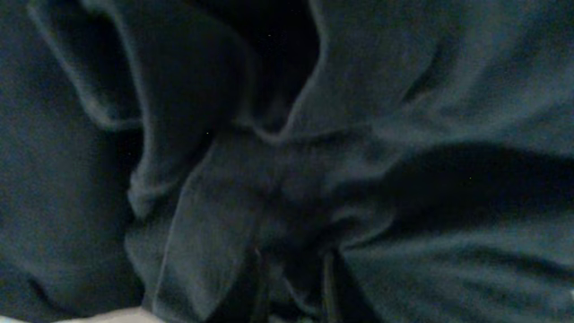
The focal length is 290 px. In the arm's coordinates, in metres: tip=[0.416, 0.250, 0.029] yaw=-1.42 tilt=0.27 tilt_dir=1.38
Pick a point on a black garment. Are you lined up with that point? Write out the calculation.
Black garment: at (352, 193)
Spot straight below the gripper: (304, 217)
Offset right in the picture: about 0.019 m
Offset up in the picture: about 0.012 m
Picture right, in the arm's axes = (cos(yaw), sin(yaw)) = (cos(-1.42), sin(-1.42)) = (0.150, -0.989)
Picture up, in the arm's axes = (-sin(yaw), cos(yaw)) = (0.989, 0.150)
Move = offset right * picture right + offset up * picture up = 0.019 * (0.150, -0.989) + 0.012 * (0.989, 0.150) = (0.015, -0.017) m
New position = tip + move = (0.416, 0.250) + (0.015, -0.017) = (0.431, 0.233) m
Distance to move = sqrt(0.015^2 + (-0.017)^2) = 0.023 m
Lined up (within 0.02 m)? 0.023 >= 0.02, so no
